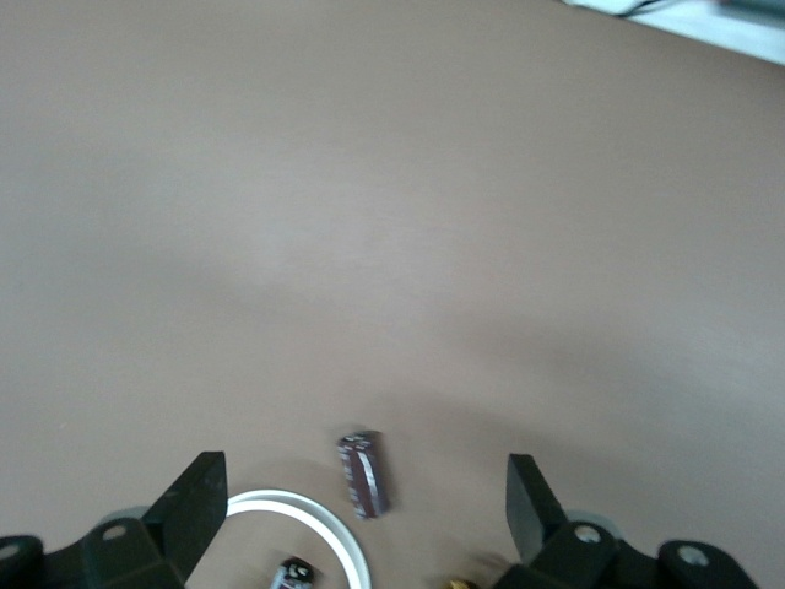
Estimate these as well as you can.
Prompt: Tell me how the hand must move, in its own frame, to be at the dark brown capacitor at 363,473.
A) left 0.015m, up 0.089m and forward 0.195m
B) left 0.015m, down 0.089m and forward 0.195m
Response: B

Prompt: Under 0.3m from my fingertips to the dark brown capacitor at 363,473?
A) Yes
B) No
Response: A

